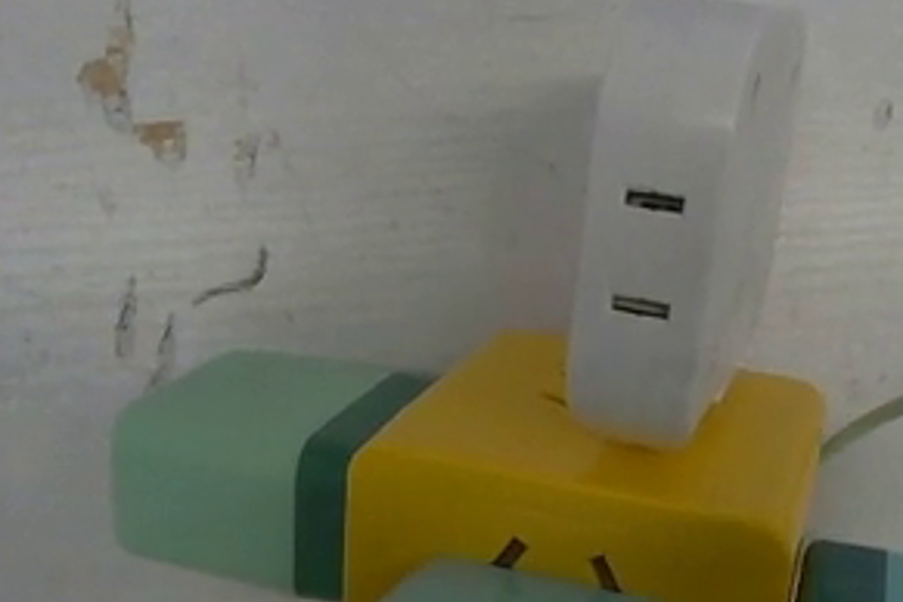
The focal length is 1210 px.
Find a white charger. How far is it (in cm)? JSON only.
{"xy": [693, 134], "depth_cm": 13.7}
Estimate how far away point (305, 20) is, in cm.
21.6
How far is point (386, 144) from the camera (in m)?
0.220
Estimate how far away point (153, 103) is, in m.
0.213
